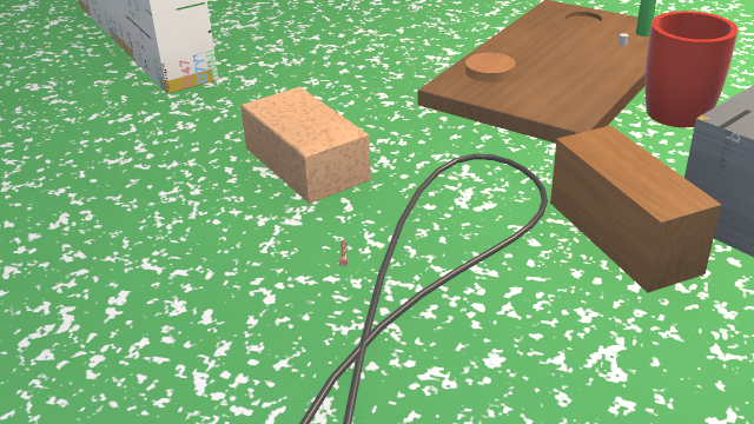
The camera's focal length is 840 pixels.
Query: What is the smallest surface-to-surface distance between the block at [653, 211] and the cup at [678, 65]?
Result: 8.5cm
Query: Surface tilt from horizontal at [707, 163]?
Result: 90°
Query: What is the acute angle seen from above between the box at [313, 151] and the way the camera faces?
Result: 33°
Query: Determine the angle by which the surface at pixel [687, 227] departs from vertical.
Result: 0°
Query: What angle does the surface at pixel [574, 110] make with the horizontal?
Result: 0°
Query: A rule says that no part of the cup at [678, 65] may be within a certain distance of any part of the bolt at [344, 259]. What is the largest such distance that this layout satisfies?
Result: 22.3cm
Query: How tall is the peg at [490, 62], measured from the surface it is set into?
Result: 0.7cm
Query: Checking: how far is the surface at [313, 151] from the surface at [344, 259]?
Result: 6.9cm
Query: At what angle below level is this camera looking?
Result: 34°
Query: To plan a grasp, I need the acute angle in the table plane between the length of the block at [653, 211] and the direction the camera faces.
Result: 21°
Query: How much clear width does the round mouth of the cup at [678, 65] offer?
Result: 4.2cm
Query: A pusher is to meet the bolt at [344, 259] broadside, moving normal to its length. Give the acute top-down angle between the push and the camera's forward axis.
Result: 90°
